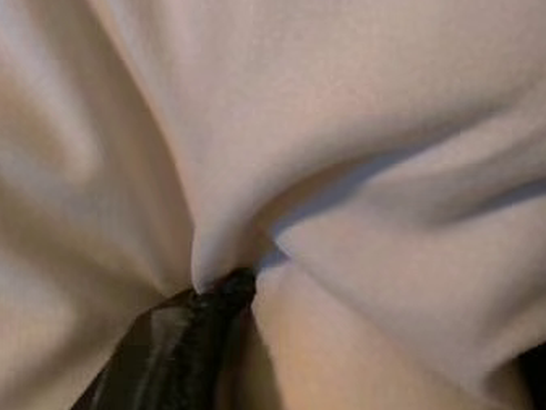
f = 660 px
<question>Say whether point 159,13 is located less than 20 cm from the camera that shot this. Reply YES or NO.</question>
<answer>YES</answer>
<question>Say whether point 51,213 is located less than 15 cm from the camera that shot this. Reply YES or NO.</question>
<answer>YES</answer>
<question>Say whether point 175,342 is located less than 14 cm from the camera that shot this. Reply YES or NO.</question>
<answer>YES</answer>
